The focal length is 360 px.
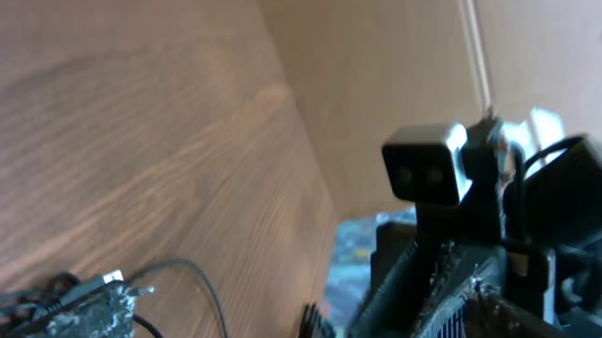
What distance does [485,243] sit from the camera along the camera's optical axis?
196 millimetres

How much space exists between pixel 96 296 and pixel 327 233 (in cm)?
83.0

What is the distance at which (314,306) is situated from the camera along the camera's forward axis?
64.7 cm

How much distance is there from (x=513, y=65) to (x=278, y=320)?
2.398 ft

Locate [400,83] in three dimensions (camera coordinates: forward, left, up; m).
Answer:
(0.862, -0.238, 0.205)

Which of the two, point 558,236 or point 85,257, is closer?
point 558,236

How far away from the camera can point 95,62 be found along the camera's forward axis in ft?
1.118

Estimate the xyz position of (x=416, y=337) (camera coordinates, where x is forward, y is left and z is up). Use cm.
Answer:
(14.9, -4.9, -7.1)

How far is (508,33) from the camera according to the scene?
774 millimetres

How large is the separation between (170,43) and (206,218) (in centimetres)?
23.0

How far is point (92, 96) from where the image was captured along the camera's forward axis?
32.8 centimetres

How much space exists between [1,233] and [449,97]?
85.3cm

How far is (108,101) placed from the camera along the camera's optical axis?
34.5cm

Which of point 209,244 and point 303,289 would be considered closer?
point 209,244

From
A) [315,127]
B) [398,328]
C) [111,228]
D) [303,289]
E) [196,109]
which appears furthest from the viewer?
[315,127]

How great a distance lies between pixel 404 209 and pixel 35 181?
0.874 m

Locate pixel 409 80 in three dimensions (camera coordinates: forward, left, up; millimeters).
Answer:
(855, -257, 211)

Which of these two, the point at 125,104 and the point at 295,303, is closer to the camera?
the point at 125,104

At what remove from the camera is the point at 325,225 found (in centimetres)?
88.9

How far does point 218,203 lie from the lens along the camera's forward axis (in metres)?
0.476

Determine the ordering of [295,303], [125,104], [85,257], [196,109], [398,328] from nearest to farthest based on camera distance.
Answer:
[398,328]
[85,257]
[125,104]
[196,109]
[295,303]

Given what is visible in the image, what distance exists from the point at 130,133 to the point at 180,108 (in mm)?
99

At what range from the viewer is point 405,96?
2.859 ft
